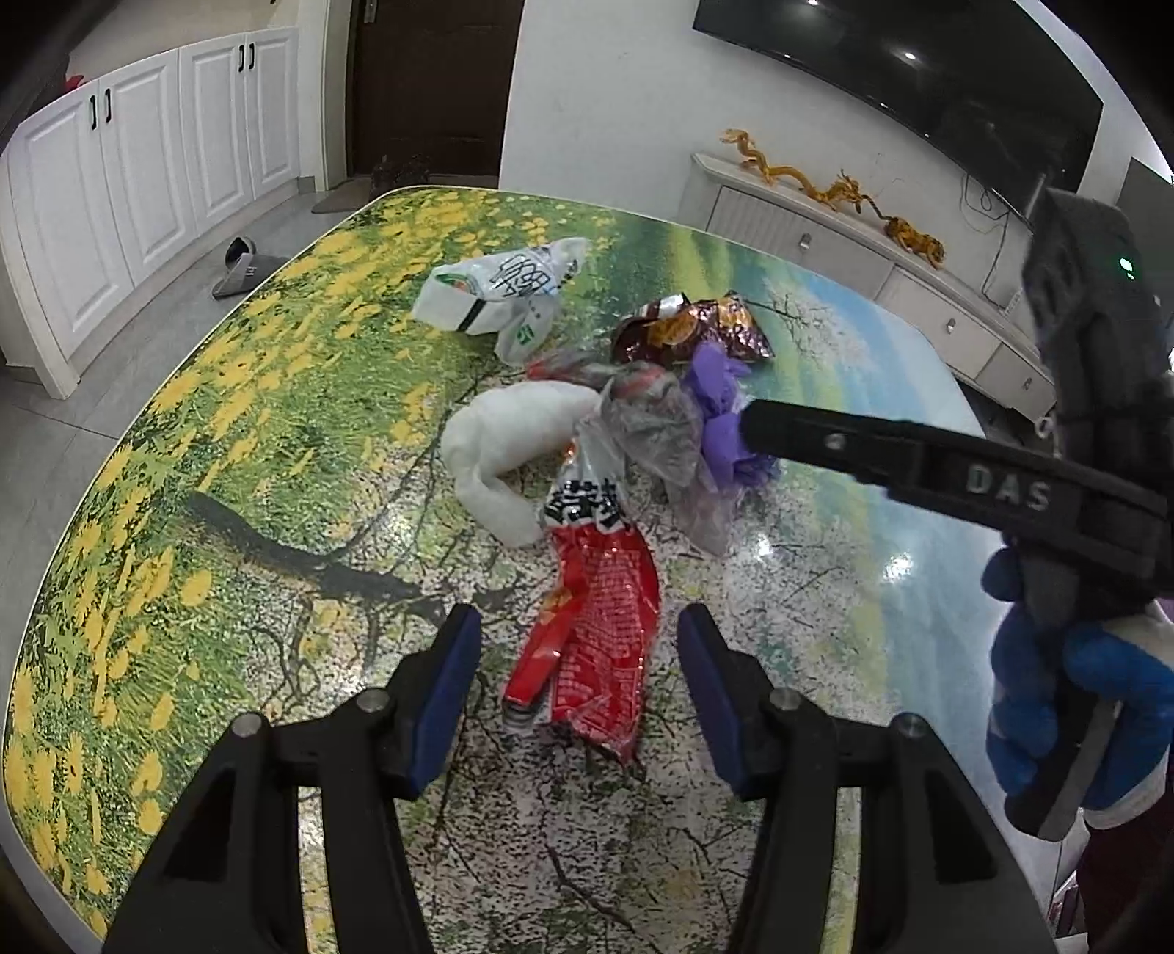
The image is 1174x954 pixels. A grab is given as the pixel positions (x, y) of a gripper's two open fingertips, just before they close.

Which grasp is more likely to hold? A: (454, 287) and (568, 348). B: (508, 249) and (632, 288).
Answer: A

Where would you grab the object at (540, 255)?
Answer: [[412, 321], [590, 296]]

